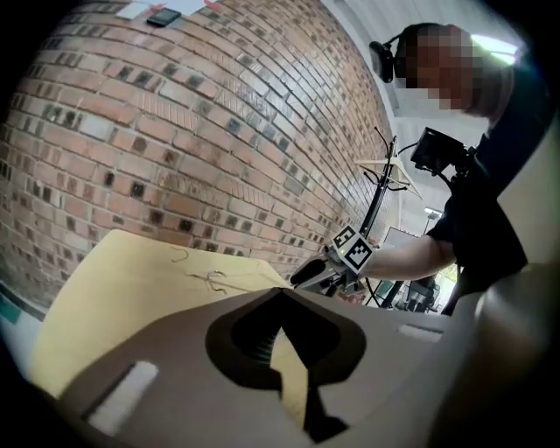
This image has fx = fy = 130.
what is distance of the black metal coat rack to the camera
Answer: approx. 623 millimeters
